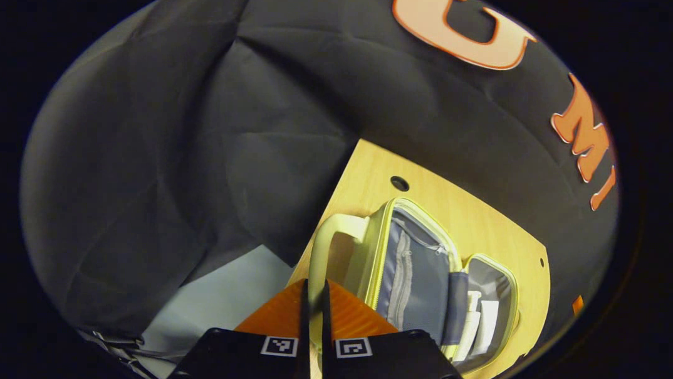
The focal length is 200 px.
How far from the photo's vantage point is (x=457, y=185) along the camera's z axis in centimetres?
58.8

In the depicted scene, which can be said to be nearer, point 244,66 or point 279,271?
point 244,66

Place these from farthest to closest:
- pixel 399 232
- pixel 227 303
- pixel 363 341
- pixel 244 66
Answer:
pixel 227 303 > pixel 244 66 > pixel 399 232 > pixel 363 341

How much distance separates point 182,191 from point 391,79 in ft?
2.08

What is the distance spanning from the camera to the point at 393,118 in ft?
1.61

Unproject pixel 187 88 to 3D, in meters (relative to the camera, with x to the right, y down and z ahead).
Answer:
(-0.316, -0.265, 0.296)

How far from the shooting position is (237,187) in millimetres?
613

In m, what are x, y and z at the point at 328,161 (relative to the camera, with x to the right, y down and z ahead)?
(-0.025, -0.107, 0.667)

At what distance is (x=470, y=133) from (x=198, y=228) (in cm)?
90.9

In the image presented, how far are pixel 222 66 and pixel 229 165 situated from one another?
0.33 metres

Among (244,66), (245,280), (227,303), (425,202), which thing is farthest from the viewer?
(245,280)

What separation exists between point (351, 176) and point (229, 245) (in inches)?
26.76

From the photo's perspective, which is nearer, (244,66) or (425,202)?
(244,66)

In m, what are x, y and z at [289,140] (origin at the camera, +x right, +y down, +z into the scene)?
(-0.137, -0.169, 0.574)

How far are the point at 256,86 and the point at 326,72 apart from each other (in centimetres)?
18.0

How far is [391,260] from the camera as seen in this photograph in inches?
9.81

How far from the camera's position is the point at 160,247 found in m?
0.41

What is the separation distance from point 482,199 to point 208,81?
2.975 feet

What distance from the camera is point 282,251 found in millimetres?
932

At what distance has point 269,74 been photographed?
410mm

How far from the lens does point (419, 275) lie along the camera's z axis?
25.5 cm

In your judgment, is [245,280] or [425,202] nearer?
[425,202]

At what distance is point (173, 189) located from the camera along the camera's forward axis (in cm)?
40.2
